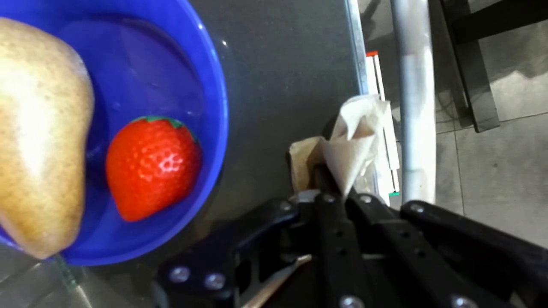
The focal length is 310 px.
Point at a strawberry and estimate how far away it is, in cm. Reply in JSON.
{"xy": [152, 169], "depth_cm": 13.4}
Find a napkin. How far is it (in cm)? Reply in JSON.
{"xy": [357, 138], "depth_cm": 13.7}
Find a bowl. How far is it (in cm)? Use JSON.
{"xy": [196, 55], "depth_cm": 15.0}
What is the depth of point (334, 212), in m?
0.12
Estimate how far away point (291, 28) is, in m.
0.16
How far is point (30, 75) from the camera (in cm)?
12.5
